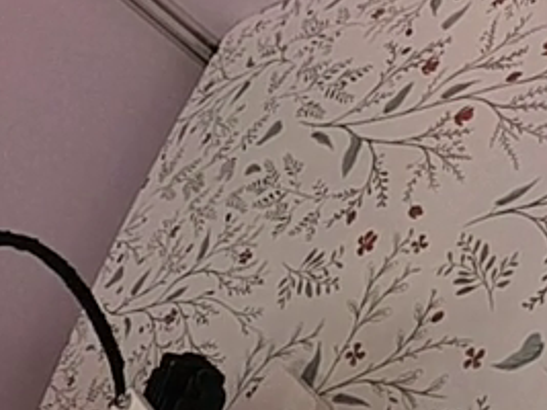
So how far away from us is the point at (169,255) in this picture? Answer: 25.4 inches.
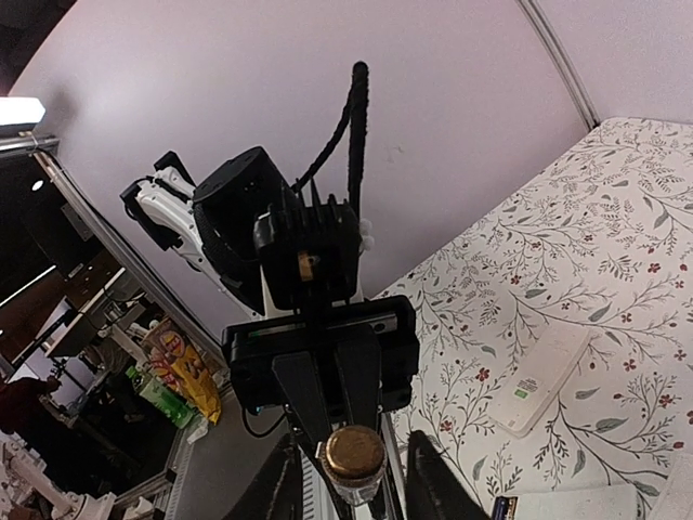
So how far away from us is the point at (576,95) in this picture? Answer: 26.8 inches.
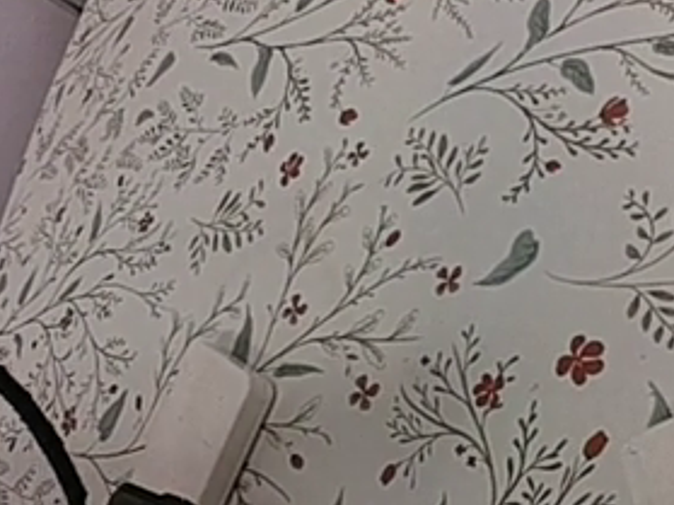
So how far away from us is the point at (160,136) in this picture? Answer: 20.7 inches.
